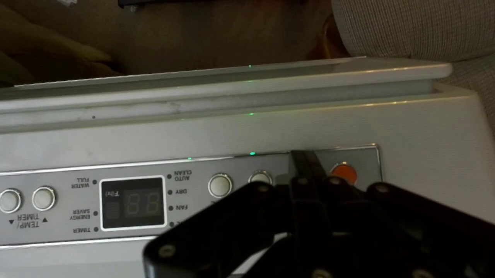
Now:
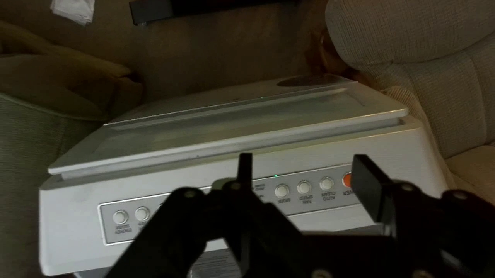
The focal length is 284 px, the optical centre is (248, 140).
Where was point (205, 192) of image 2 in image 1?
[91, 176]
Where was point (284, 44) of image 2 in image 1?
[286, 46]
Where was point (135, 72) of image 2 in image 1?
[116, 62]
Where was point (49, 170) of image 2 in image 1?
out of view
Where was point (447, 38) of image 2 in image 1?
[481, 32]
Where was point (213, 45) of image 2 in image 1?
[207, 40]
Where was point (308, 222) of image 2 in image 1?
hidden
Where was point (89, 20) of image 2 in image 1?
[74, 0]
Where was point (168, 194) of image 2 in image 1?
[26, 174]
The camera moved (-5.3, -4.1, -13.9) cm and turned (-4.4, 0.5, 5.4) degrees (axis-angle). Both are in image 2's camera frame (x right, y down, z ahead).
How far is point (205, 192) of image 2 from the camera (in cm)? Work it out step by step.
Match in image 1: (91, 176)
Lens distortion: small
Corrected for the turn = (91, 176) rotated by (4.4, -0.5, -5.4) degrees = (92, 169)
Parallax in x = 92 - 205 = -113 px
Pixels from centre = 92 - 248 = -156 px
Depth = (focal length * move right - pixels from centre * move ahead) / parallax = (284 * (-5.3) - (-156) * (-13.9)) / (-113) = (-1505.2 - 2168.4) / (-113) = -3673.6 / (-113) = 32.5 cm
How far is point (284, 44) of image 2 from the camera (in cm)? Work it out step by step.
Match in image 1: (286, 46)
Lens distortion: small
Corrected for the turn = (286, 46) rotated by (4.4, -0.5, -5.4) degrees = (274, 18)
Parallax in y = 18 - 44 = -26 px
Pixels from centre = 18 - 140 = -122 px
Depth = (focal length * move down - pixels from centre * move ahead) / parallax = (284 * (-4.1) - (-122) * (-13.9)) / (-26) = (-1164.4 - 1695.8) / (-26) = -2860.2 / (-26) = 110.0 cm
